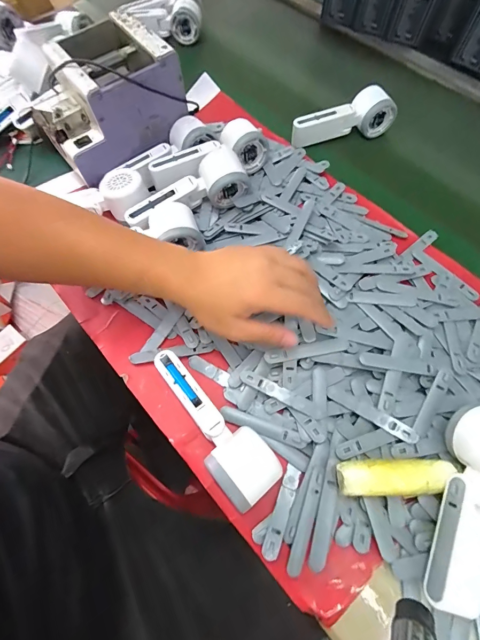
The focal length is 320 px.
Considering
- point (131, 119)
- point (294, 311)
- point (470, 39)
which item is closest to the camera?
point (294, 311)

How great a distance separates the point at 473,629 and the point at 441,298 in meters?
0.309

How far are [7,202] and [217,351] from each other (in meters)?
0.247

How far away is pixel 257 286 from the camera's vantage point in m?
0.303

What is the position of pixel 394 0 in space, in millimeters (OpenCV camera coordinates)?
(290, -599, 609)

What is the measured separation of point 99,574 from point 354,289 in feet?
1.343

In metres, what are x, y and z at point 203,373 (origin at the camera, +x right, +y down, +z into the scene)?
(-0.042, 0.061, 0.373)

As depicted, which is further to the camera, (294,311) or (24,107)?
(24,107)

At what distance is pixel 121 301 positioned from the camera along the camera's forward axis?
407 mm

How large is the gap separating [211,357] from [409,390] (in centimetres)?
22.0

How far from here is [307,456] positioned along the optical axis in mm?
334

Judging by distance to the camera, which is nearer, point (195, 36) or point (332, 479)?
point (332, 479)

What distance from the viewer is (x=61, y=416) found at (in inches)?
17.61

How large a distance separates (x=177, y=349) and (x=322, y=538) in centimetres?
24.0

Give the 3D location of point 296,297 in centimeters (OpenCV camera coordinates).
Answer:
(5.5, -2.2, 31.1)

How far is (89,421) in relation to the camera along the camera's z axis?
0.524 meters

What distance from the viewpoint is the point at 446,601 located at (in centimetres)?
25.8

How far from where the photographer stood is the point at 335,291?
387 mm

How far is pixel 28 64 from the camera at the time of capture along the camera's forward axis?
480 millimetres

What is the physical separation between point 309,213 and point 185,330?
0.230 metres

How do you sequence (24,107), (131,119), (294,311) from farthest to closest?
(24,107) > (131,119) > (294,311)

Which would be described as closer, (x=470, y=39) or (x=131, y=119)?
(x=131, y=119)

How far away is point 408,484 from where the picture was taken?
11.44 inches
